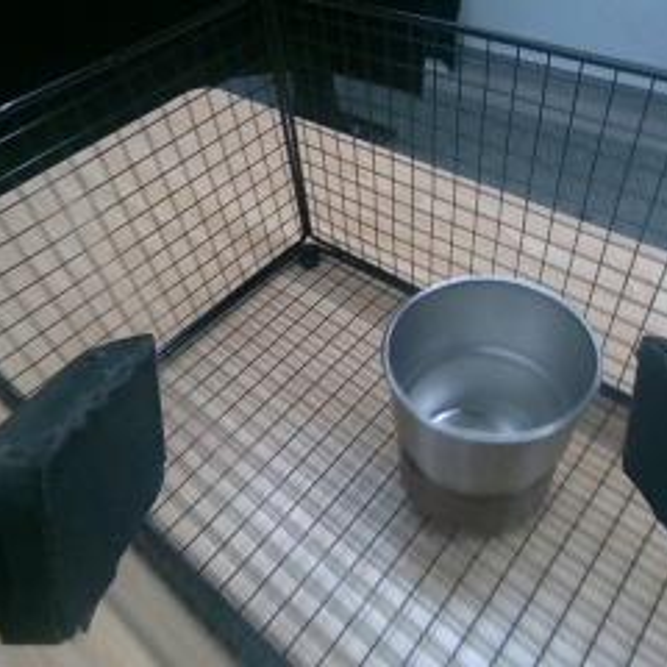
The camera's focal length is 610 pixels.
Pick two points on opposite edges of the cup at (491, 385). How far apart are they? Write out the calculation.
Physical size ~ 9.1 cm
Edge pixels: (491, 276), (491, 496)
Size in pixels = 496 - 276 = 220 px
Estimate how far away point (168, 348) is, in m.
0.35
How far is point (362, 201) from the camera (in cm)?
43.5
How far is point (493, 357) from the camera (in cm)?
28.0
